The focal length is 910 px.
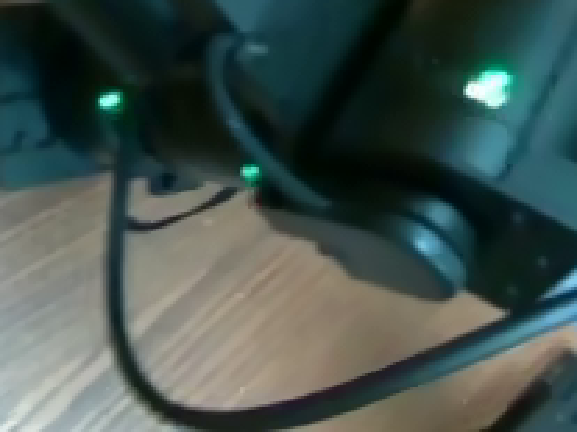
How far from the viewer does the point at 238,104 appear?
23.8 cm

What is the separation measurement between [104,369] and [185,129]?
24.5 cm

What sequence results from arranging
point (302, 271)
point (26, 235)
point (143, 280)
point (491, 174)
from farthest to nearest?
1. point (302, 271)
2. point (143, 280)
3. point (26, 235)
4. point (491, 174)

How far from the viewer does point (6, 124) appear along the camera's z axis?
31.7 centimetres

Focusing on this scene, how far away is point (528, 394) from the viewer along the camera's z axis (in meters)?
0.662

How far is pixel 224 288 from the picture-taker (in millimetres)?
527

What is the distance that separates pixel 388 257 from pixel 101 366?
292mm

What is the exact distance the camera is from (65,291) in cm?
46.9

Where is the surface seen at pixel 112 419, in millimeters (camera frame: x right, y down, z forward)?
(-95, 109, 484)

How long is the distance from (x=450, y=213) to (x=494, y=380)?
462 mm

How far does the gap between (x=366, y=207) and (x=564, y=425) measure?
48.6 cm

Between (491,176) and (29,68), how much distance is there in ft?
0.608

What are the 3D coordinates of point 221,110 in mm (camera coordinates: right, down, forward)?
(-17, -27, 227)

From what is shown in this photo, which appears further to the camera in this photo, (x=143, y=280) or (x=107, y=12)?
(x=143, y=280)

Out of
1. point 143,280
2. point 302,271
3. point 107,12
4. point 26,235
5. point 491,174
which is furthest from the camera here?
point 302,271

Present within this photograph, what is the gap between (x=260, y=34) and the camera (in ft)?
0.748

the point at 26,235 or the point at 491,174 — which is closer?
the point at 491,174

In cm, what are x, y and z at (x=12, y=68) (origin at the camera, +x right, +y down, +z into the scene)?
(-10.0, -5.4, 31.7)

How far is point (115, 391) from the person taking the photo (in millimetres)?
485

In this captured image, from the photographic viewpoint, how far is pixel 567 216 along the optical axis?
0.206m

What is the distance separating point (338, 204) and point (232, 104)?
0.037 meters

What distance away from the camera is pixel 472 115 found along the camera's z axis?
212mm

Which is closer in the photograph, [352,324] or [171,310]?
[171,310]
